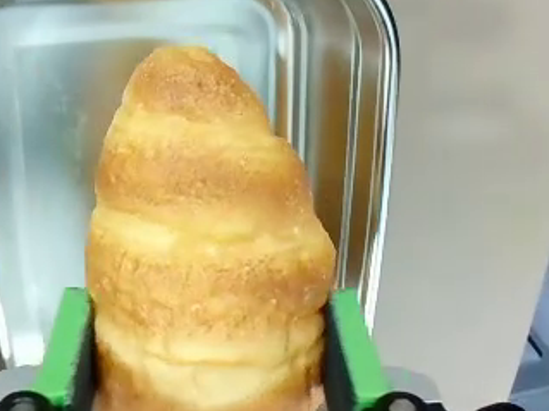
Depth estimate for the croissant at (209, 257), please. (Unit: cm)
12.0 centimetres.
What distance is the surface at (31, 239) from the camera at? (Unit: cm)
19.9 centimetres.
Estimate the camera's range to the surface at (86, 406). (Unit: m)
0.117 metres.
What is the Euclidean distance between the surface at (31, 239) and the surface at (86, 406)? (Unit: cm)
9.7 centimetres.
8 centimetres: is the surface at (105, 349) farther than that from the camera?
Yep.
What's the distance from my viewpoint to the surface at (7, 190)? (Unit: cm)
19.0 centimetres.
